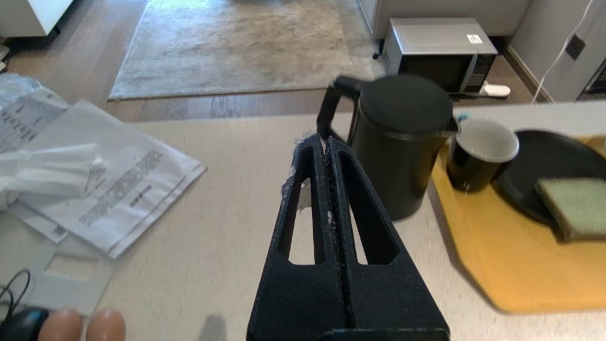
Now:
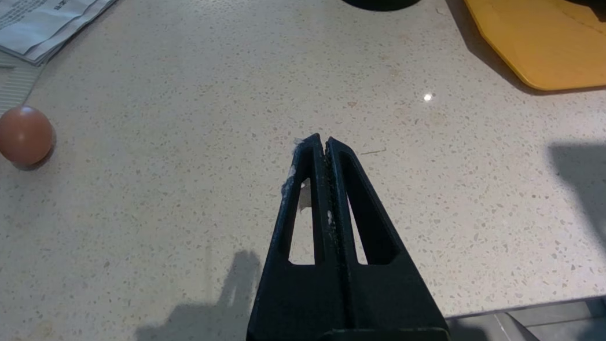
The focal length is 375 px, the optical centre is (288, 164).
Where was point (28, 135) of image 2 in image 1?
[109, 335]
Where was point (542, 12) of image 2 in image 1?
[511, 231]
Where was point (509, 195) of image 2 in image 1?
out of view
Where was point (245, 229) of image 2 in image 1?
out of view
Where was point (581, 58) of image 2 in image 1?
[542, 279]
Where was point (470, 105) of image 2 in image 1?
[451, 321]
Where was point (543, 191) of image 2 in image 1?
out of view
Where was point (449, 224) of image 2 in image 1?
out of view
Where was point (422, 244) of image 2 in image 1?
out of view
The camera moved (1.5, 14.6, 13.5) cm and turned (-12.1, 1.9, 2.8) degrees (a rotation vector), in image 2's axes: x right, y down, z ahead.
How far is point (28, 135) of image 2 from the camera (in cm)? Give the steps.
In image 1: (109, 335)
Lens distortion: small
Without the rotation = (109, 335) rotated by (12.1, -1.9, -2.8) degrees = (113, 257)
Parallax in y = 257 - 135 = 122 px
Pixels from centre = 257 - 164 = 93 px
Depth = (focal length × move down - pixels from centre × move ahead) / parallax = (375 × 14.6 - 93 × 13.5) / 122 = (5475 - 1255.5) / 122 = 4219.5 / 122 = 34.6 cm
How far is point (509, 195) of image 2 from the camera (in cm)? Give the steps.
In image 1: out of view, so can't triangulate
Estimated depth ≈ 32.7 cm
